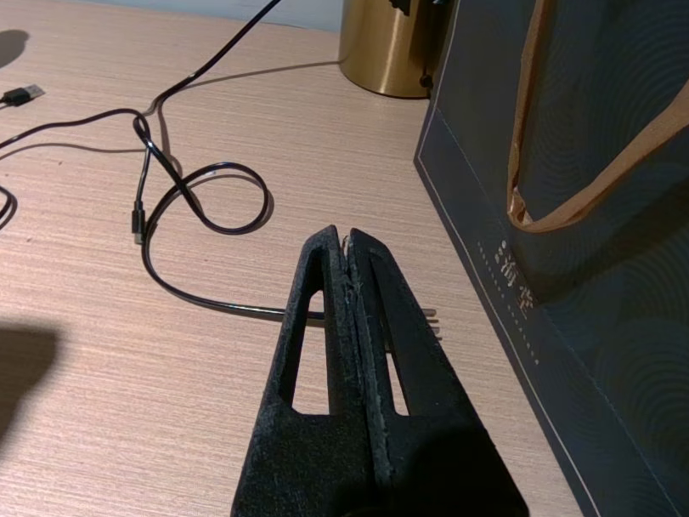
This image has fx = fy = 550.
Depth-wise, the spot at pixel (573,201) or the spot at pixel (120,141): which comes first?
1. the spot at pixel (573,201) 2. the spot at pixel (120,141)
=> 1.
camera to the spot at pixel (657,144) longer than camera to the dark bag @ (670,298)?
1. Yes 2. No
=> 2.
Distance from camera: which is greater, the spot at pixel (675,78) or the spot at pixel (506,287)?
1. the spot at pixel (506,287) 2. the spot at pixel (675,78)
=> 1.
For this image, determine the depth of the spot at pixel (235,370).
1. 31.6 cm 2. 15.9 cm 3. 63.0 cm
=> 1.
If I'm looking through this camera, how far away is the spot at pixel (420,211)?
1. 22.4 cm 2. 43.2 cm 3. 160.1 cm 4. 83.2 cm
=> 2.
Using depth, how far is the spot at pixel (235,370) from the dark bag @ (670,298)?
1. 10.7 cm 2. 21.8 cm
=> 2.
